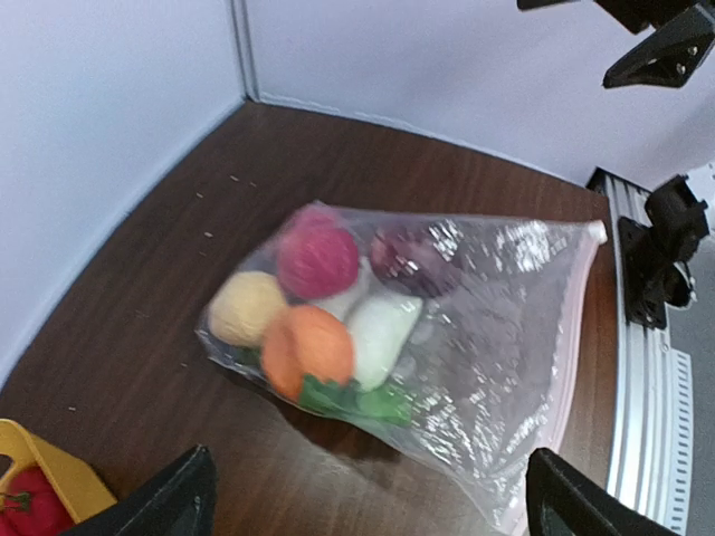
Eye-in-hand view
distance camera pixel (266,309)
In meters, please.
0.313 m
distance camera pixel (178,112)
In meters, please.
0.545 m
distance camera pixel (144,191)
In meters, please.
0.517 m
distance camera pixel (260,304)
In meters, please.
0.315 m
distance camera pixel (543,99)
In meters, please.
0.521 m
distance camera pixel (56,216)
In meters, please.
0.383 m
